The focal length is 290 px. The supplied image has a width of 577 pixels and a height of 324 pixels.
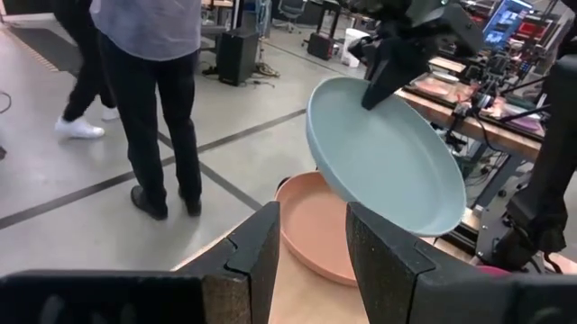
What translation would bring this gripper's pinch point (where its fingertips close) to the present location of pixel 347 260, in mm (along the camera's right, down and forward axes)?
(55, 90, 222)

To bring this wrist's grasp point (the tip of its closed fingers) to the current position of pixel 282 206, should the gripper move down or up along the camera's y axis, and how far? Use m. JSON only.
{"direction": "down", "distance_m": 0.034}

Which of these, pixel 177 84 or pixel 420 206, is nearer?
pixel 420 206

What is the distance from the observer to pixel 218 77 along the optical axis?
3.644 meters

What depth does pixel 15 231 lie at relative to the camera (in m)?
1.382

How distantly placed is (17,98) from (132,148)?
70.15 inches

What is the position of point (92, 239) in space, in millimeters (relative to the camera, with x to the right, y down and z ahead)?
(-983, 374, 1434)

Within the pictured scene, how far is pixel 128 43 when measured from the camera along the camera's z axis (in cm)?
110.6

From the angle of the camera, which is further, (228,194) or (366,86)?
(228,194)

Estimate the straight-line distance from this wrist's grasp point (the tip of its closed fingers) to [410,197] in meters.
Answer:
0.210

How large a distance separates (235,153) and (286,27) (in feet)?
15.724

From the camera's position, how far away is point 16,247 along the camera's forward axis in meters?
1.316

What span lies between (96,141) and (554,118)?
2.442 m

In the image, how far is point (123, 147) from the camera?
6.886 ft

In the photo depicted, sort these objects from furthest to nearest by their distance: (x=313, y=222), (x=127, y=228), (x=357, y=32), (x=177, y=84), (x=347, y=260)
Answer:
(x=357, y=32) → (x=127, y=228) → (x=177, y=84) → (x=313, y=222) → (x=347, y=260)

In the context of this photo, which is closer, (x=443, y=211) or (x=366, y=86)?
(x=443, y=211)

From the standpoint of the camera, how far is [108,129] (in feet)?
7.379

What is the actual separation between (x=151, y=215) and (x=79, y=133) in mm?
972

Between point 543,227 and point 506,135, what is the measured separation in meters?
1.009

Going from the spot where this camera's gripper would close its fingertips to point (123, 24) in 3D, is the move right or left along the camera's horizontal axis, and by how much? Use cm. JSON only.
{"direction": "left", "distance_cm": 62.7}

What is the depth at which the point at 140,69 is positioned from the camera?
1179mm

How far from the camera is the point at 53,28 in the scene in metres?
3.774

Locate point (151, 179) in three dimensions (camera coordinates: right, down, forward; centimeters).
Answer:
(-69.9, 7.5, 146.7)

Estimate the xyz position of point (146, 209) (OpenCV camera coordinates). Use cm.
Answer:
(-80.6, 25.0, 162.6)

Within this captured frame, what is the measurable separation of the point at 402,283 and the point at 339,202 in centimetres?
35.4

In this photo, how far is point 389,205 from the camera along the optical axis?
0.863 ft

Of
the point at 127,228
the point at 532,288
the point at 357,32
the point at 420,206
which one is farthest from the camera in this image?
the point at 357,32
